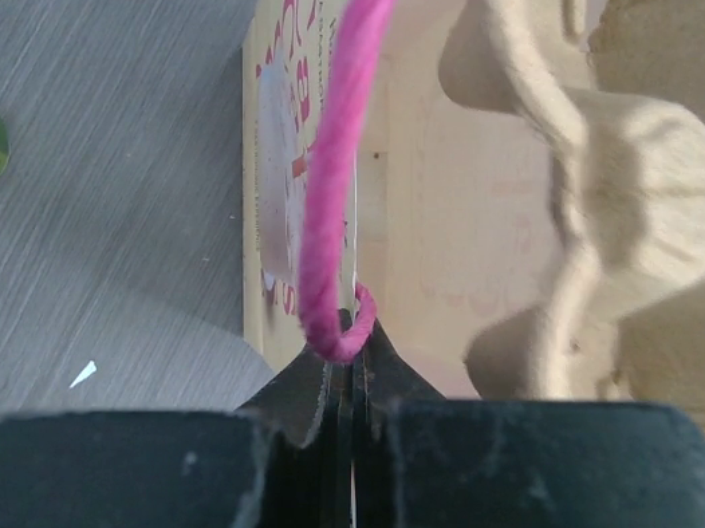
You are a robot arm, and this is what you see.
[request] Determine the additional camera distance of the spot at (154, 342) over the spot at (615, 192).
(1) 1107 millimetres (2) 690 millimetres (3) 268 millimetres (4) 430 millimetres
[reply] (3) 268 millimetres
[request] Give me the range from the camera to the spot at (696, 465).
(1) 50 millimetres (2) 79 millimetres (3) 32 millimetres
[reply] (3) 32 millimetres
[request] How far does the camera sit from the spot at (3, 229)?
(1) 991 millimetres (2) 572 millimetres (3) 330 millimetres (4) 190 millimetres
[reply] (3) 330 millimetres
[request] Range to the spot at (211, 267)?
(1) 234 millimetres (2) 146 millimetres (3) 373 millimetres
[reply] (3) 373 millimetres
